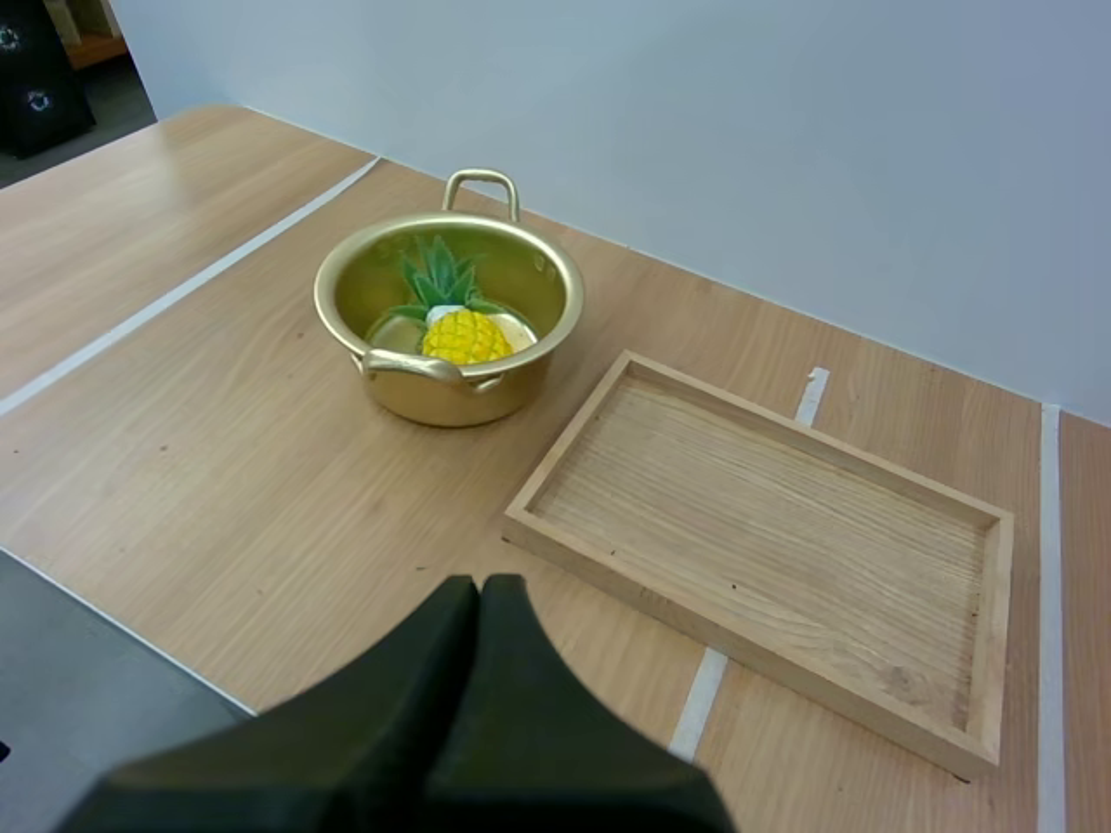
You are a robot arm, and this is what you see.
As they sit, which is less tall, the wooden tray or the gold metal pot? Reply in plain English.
It's the wooden tray.
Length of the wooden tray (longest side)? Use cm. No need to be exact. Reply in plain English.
About 26 centimetres, I think.
